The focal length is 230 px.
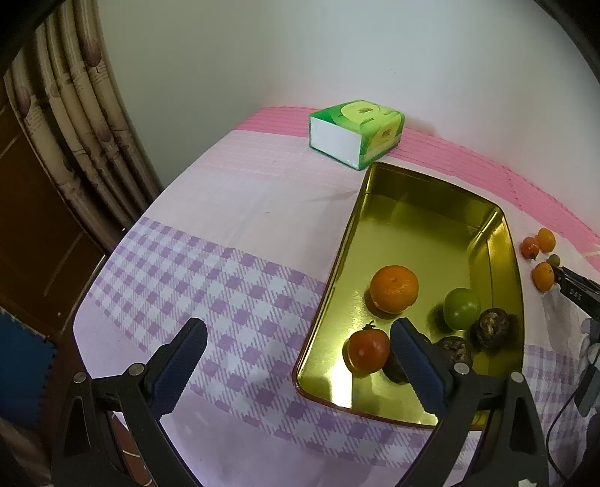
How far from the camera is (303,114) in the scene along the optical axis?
1.385 ft

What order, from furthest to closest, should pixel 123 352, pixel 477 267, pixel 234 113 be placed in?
pixel 234 113 > pixel 477 267 > pixel 123 352

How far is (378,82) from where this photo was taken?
0.342m

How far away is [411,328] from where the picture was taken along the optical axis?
9.3cm

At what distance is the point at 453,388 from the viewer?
0.056 metres

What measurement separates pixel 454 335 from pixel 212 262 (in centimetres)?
24.4

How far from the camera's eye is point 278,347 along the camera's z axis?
17.3cm

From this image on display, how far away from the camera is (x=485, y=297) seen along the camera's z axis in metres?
0.181

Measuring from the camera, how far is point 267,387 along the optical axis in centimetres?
15.5

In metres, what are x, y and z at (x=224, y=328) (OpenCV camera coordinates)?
(-0.064, 0.063, 0.183)

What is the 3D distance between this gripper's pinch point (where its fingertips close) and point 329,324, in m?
0.061

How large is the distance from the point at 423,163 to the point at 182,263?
14.69 inches

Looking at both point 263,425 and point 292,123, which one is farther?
point 292,123

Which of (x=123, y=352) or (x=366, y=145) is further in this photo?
(x=366, y=145)

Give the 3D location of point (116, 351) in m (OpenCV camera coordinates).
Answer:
(-0.188, 0.100, 0.167)

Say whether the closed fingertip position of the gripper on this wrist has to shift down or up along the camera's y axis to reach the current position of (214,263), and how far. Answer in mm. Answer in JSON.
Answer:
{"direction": "up", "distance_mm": 25}

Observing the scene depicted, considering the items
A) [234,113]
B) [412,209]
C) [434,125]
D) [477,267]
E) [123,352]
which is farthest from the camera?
[234,113]

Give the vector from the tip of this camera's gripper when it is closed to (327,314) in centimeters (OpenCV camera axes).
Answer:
(2.4, 1.5, 5.6)

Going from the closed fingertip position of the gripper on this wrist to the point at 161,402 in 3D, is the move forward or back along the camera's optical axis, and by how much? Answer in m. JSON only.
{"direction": "back", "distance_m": 0.073}

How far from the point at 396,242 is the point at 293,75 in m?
0.427

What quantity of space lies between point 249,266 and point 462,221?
0.258 meters

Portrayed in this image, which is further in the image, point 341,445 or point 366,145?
point 366,145

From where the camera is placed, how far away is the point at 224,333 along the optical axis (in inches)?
7.13

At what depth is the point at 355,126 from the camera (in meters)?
0.259

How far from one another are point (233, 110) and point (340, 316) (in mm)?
588

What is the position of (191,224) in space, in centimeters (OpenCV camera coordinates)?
(-12.9, -3.7, 25.6)

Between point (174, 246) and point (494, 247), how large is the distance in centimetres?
37.9
